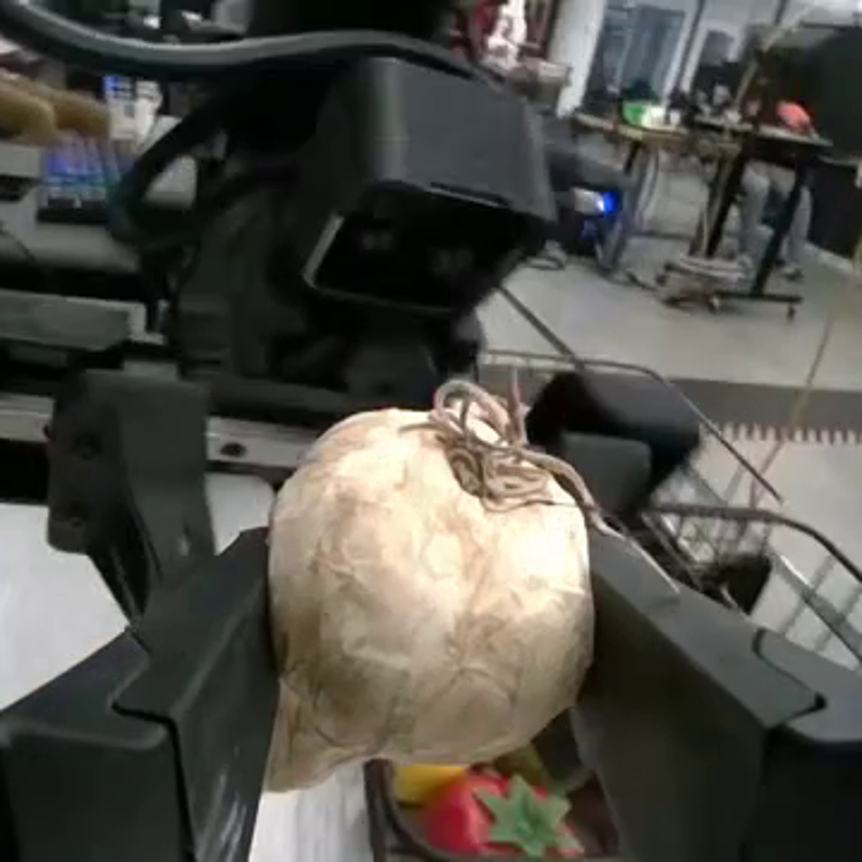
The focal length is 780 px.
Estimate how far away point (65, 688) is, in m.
0.06
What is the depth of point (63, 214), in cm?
98.0
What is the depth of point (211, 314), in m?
0.20
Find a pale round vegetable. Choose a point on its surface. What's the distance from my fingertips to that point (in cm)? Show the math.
Where the fingertips would meet: at (421, 568), depth ≈ 10.9 cm
Pale round vegetable: at (427, 575), depth ≈ 8.8 cm
Forward = object depth - fingertip depth = 8.8 - 10.9 = -2.1 cm
Right of the fingertips ≈ -0.1 cm
Down from the fingertips ≈ -0.3 cm
Total distance = √(forward² + right² + down²) = √((-2.1)² + (-0.1)² + (-0.3)²) = 2.1 cm
